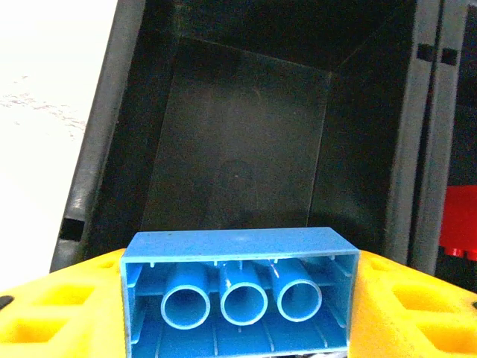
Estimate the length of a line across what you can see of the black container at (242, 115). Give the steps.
Actual size ~ 12.2 cm
Opposite edges: (85, 135), (420, 135)
Size in pixels = 420 - 85 = 335 px
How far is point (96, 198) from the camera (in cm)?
9.4
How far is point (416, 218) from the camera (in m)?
0.109
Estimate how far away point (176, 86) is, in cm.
17.6
